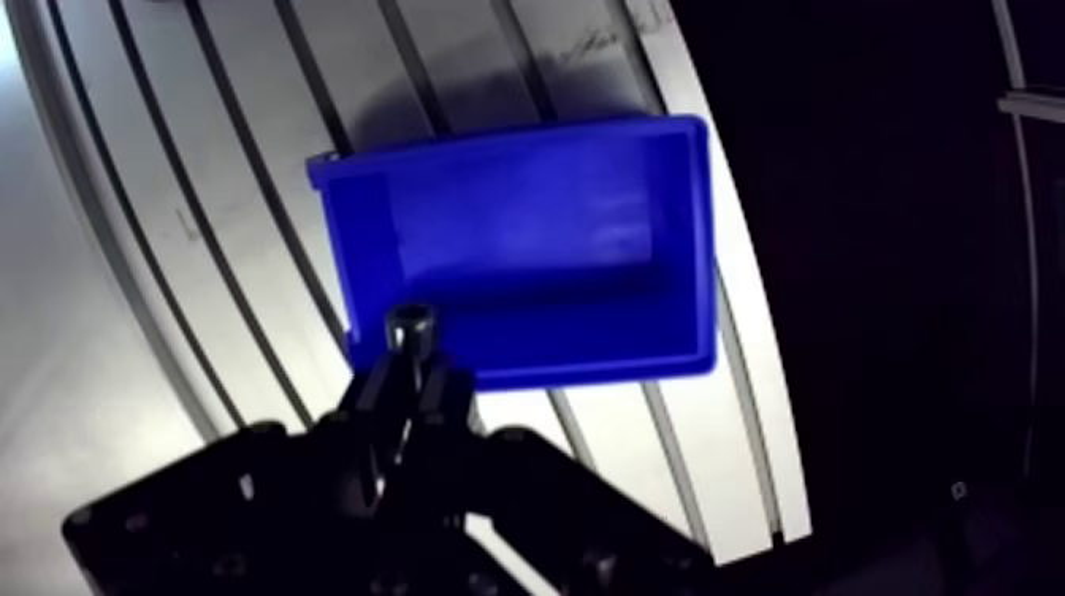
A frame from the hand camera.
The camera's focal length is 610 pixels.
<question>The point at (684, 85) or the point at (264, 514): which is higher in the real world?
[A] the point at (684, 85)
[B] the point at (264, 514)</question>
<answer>B</answer>
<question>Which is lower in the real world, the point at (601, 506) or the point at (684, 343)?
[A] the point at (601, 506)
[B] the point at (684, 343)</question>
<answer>B</answer>
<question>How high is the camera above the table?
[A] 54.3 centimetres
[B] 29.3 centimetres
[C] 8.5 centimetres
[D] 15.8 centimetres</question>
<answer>B</answer>
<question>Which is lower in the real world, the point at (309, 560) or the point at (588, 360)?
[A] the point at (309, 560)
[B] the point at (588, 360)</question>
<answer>B</answer>
